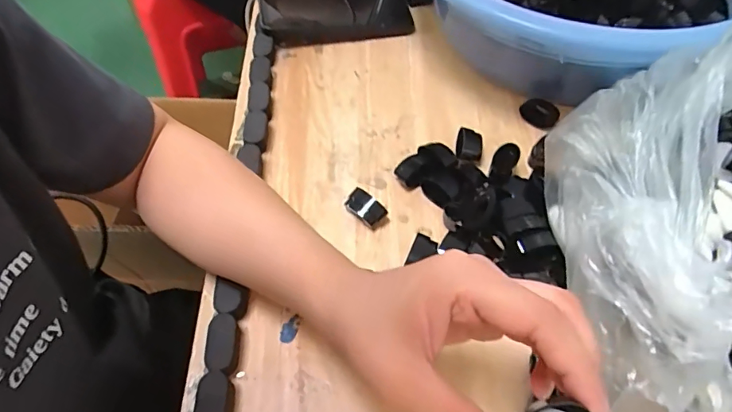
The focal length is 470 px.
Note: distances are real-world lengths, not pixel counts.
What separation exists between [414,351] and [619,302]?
0.324 feet

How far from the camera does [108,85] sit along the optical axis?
12.15 inches

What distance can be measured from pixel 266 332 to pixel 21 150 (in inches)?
7.04

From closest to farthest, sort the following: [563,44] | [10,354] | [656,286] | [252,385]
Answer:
[656,286] → [10,354] → [252,385] → [563,44]

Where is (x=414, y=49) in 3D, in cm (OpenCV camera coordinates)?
(5.2, -16.9, 51.1)

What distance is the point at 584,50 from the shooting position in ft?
1.195

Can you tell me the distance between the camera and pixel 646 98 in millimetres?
277

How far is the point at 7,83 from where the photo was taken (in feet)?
0.772

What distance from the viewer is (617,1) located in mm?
465

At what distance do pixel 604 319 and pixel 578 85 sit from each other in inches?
10.42

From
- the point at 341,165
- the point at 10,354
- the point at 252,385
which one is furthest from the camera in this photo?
the point at 341,165

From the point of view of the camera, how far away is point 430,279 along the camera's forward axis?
20.0cm

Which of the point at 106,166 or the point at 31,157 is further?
the point at 106,166

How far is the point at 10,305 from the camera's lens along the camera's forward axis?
23.8cm

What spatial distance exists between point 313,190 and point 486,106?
0.187 m

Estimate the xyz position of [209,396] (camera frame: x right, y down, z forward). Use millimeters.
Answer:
(-93, 114, 282)

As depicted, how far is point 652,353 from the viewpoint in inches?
8.08

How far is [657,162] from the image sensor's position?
0.821 ft

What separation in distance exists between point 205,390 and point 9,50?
209mm

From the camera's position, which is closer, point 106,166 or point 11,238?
point 11,238

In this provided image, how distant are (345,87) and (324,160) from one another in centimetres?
9.7

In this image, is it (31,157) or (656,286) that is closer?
(656,286)

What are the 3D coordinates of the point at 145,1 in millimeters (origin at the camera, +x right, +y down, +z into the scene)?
(-432, -400, 926)
